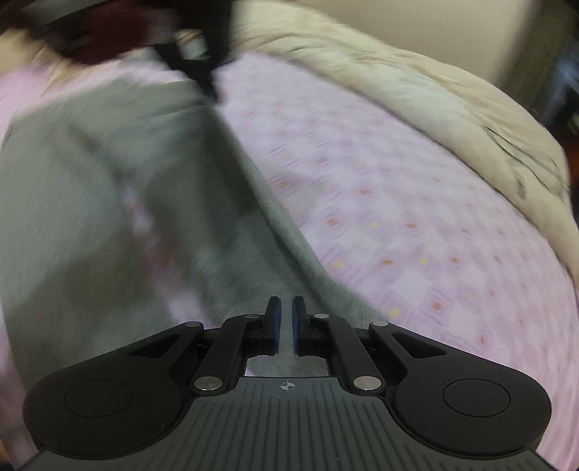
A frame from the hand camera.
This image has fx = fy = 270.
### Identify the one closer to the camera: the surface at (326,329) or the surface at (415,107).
the surface at (326,329)

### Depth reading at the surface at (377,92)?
approximately 578mm

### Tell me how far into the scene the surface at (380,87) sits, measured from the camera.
approximately 576mm

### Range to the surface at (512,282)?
approximately 346mm

